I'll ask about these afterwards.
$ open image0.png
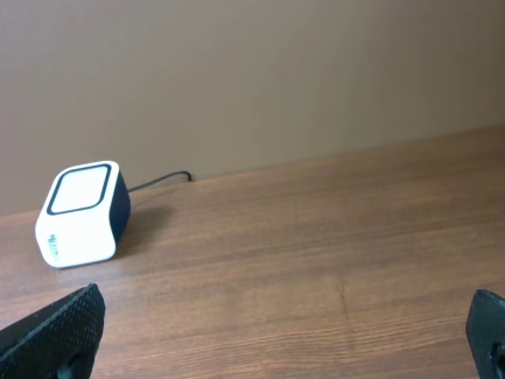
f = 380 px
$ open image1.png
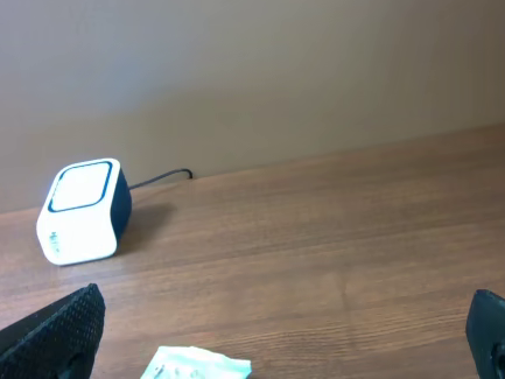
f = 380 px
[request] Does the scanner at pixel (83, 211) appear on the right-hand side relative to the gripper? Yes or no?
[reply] no
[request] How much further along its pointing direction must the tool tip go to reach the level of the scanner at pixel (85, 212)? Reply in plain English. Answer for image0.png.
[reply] 0.313 m from the fingertips.
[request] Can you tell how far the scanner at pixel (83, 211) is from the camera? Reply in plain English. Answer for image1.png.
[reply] It's about 0.448 m away.
